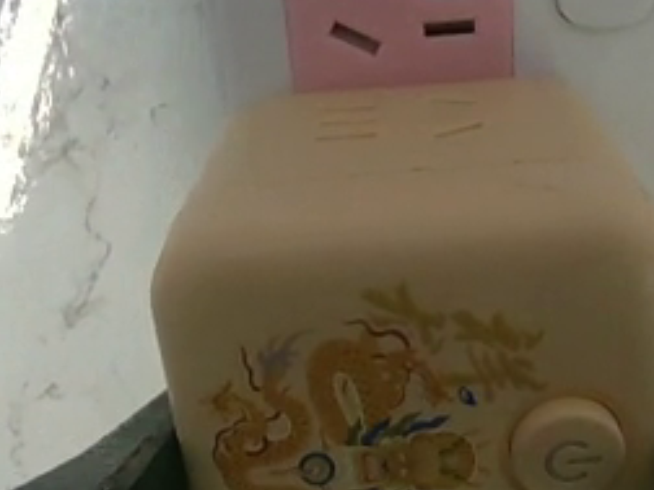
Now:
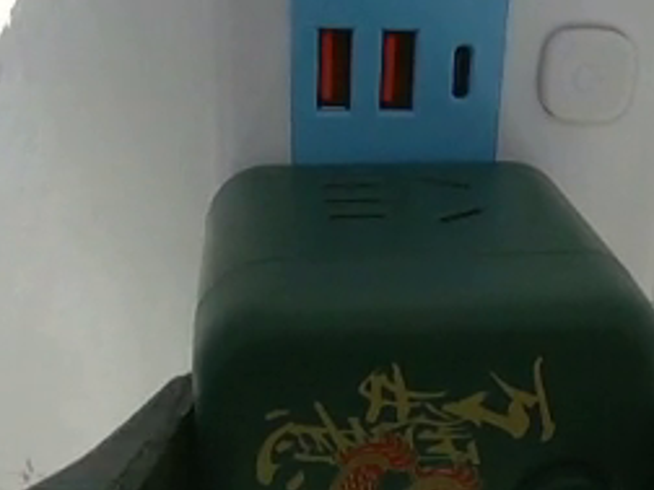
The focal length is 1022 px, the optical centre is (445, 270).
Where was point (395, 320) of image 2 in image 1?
moved
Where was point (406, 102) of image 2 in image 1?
moved
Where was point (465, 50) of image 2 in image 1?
moved
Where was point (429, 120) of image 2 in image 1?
moved
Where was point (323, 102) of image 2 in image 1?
moved
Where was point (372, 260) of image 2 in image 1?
moved
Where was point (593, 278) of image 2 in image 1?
moved
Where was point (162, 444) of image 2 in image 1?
on the gripper
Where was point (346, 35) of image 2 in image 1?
moved
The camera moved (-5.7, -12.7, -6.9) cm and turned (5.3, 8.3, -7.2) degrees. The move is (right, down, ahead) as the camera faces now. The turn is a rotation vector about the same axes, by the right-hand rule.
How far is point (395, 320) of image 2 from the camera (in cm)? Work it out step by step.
In image 1: it moved, so can't triangulate
Depth by eye ≈ 11.3 cm
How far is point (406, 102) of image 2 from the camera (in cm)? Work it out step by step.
In image 1: it moved, so can't triangulate
Depth by eye ≈ 15.7 cm
